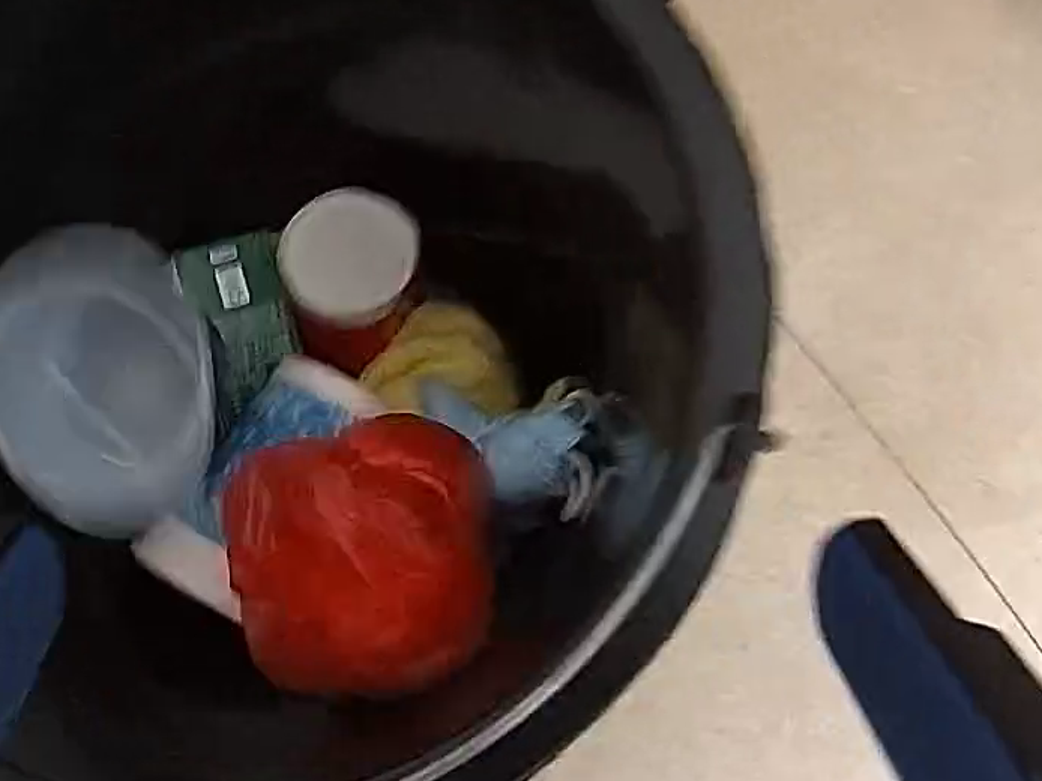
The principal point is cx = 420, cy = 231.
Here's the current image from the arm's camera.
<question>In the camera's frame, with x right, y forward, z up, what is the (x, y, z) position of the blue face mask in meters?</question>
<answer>(0.037, 0.263, -0.055)</answer>
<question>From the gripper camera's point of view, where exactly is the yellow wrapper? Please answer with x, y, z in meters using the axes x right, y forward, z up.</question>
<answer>(0.005, 0.339, -0.037)</answer>
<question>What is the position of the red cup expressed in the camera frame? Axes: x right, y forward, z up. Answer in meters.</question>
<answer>(-0.031, 0.341, -0.007)</answer>
